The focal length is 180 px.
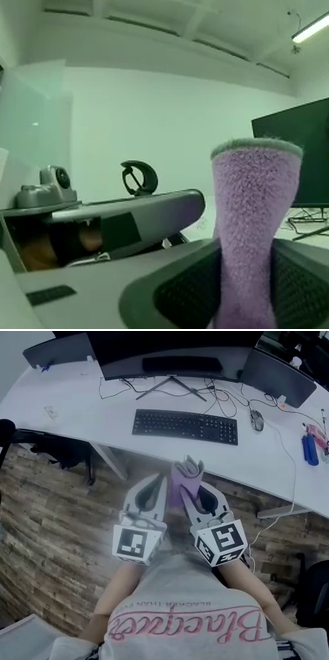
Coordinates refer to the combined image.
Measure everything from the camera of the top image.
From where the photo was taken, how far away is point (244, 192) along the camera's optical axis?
0.088 meters

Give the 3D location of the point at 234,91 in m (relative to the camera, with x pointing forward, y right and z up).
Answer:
(2.876, 1.162, 1.306)

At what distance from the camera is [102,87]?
2450 millimetres

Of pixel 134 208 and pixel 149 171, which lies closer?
pixel 134 208

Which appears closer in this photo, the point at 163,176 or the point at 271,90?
the point at 163,176

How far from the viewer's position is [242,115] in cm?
283.1

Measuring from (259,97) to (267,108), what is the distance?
0.296m

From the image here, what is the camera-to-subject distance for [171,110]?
8.478ft

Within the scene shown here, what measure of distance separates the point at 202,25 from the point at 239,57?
39.16 inches

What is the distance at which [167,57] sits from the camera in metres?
2.720

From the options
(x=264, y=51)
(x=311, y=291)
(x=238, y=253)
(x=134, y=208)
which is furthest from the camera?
(x=264, y=51)

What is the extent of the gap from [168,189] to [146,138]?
712 mm

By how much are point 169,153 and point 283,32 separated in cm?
298.2

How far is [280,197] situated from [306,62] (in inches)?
178.68

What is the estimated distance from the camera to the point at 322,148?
0.400 metres

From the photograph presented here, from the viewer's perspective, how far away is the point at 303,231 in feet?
1.623

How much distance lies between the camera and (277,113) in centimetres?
53.2

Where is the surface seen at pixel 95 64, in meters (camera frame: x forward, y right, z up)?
(2.475, -1.051, 1.331)

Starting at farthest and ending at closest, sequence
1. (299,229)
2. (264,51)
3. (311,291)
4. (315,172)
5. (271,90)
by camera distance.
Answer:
(271,90)
(264,51)
(299,229)
(315,172)
(311,291)

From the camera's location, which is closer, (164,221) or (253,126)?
(164,221)

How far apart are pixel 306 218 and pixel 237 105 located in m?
2.664

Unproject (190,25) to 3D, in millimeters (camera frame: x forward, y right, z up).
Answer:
(2534, 234, 2263)

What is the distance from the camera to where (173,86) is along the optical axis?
265.6 cm
